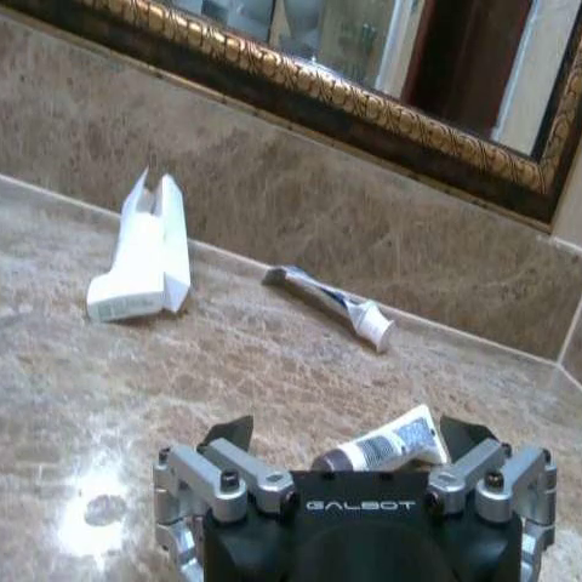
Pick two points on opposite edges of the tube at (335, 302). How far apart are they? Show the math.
True size ≈ 13.7 cm
Edges: (275, 267), (389, 334)
Size in the image = √((389 − 275)² + (334 − 267)²) = 132 px
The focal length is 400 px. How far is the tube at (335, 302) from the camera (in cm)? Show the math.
Distance from the camera = focal length × true size ÷ size in the image = 400 × 13.7 ÷ 132 = 41.5 cm
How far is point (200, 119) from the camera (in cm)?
43.6
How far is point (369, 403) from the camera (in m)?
0.308
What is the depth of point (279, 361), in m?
0.314
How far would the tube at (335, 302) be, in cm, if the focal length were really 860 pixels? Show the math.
Distance from the camera = focal length × true size ÷ size in the image = 860 × 13.7 ÷ 132 = 89.3 cm
